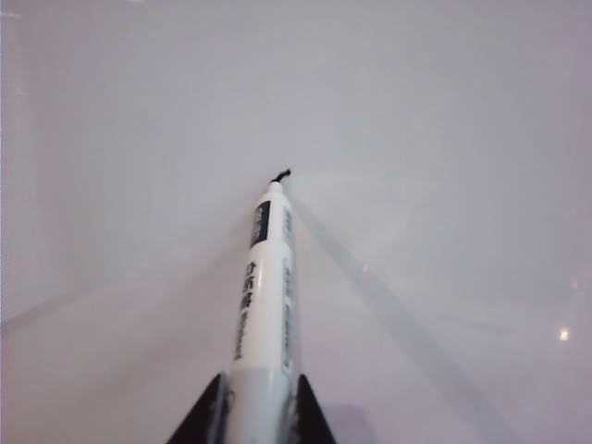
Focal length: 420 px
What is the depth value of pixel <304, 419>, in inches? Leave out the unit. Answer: 3.2
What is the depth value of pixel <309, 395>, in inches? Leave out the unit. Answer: 3.5
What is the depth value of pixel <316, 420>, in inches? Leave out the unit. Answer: 3.2
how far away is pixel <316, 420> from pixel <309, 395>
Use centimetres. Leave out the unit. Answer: 0.7
